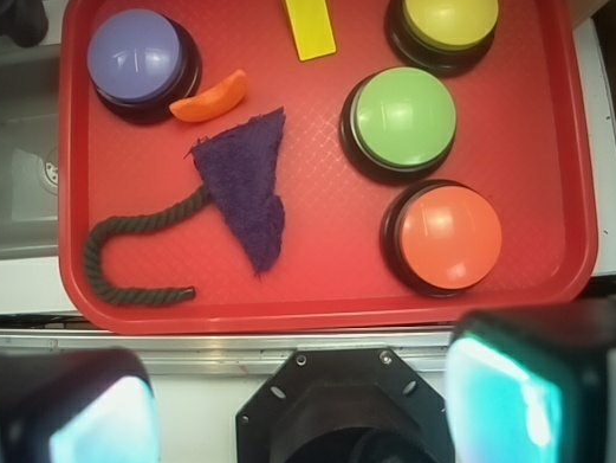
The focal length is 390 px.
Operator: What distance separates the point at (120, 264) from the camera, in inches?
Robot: 11.5 in
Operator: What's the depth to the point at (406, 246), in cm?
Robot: 26.8 cm
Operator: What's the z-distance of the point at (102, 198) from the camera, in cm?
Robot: 29.5 cm
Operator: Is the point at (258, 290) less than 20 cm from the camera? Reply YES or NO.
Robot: NO
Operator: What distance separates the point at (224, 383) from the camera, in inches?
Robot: 11.2 in
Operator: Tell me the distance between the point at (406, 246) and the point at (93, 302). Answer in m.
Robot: 0.229 m
